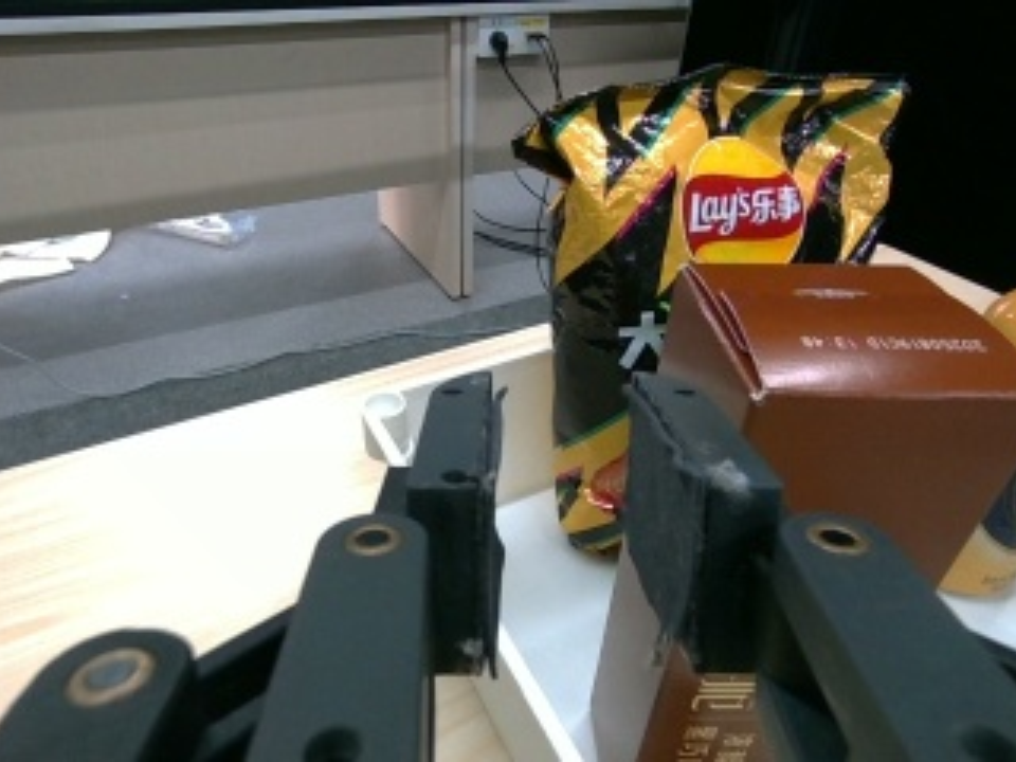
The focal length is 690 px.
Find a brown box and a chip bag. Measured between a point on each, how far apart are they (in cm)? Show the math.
Brown box: pixel (887, 404), depth ≈ 11.6 cm
Chip bag: pixel (719, 166), depth ≈ 25.3 cm
Offset in the image plane ≈ 8.4 cm
Depth offset = 25.3 − 11.6 = 13.7 cm
Distance = √(offset in the image plane² + depth offset²) = √(8.4² + 13.7²) = 16.1 cm
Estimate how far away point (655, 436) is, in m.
0.092
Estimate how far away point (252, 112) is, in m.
1.338
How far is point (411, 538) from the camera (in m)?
0.070
